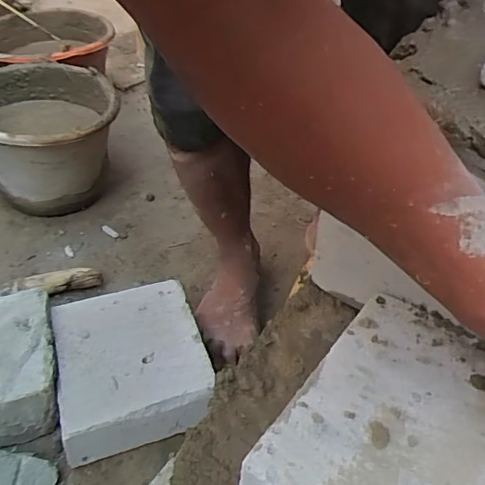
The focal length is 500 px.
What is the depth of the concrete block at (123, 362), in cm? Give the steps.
Opposite edges: (57, 403), (212, 365)
Physical span ~ 21.6 cm
Span in the image = sqrt((212 - 57)**2 + (403 - 365)**2) = 160 px
Depth = focal length * physical span / span in the image = 500 * 21.6 / 160 = 67.5 cm
